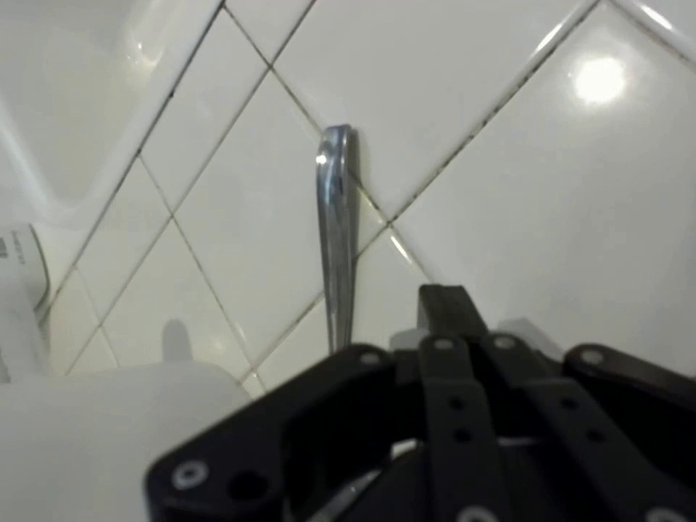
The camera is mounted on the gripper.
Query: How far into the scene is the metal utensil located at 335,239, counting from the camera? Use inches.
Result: 9.3 inches
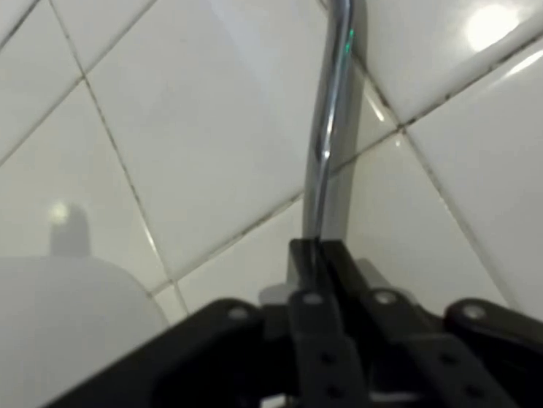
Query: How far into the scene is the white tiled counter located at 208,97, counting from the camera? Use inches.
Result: 8.5 inches
